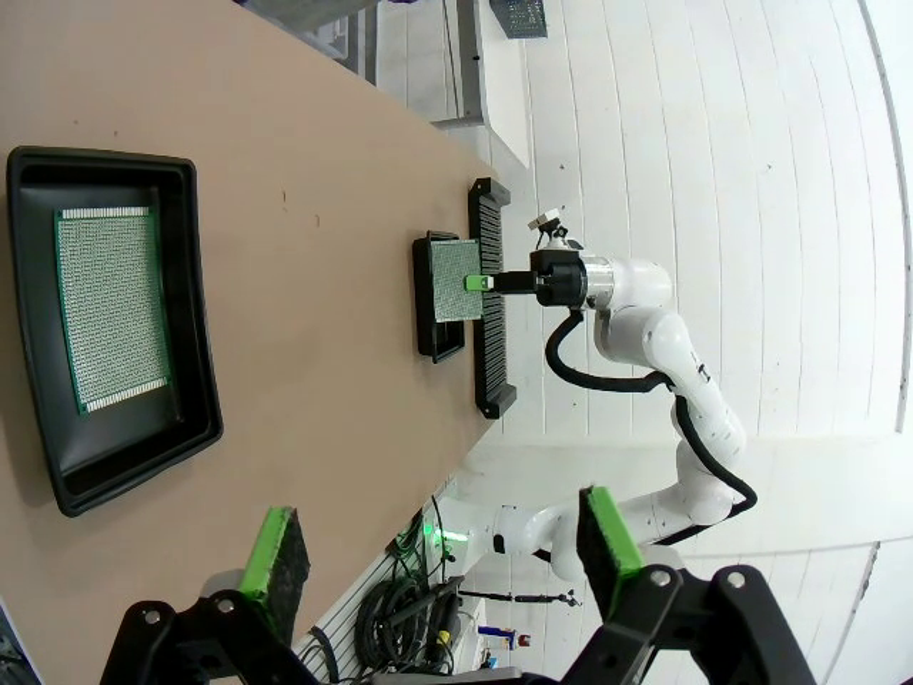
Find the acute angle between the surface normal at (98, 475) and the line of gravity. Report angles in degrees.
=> 74
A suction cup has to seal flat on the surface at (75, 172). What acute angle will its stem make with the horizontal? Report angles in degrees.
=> 10
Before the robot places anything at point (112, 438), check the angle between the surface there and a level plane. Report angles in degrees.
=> 2
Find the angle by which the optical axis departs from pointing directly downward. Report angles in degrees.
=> 72
